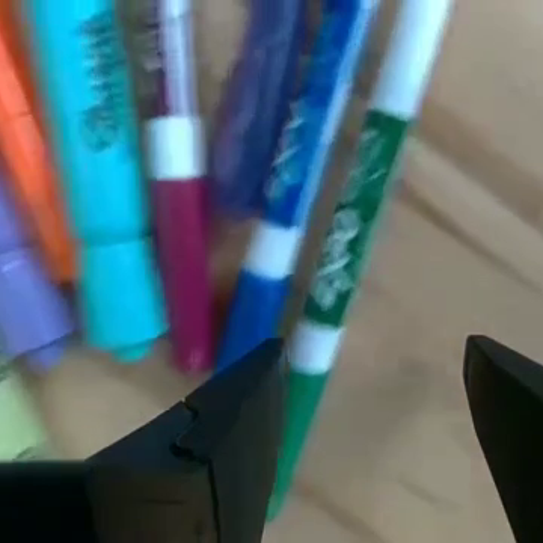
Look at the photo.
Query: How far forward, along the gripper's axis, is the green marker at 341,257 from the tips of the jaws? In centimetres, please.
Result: 0.9 cm
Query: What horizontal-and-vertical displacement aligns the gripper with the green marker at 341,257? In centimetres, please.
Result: 0.9 cm to the left; 2.0 cm up
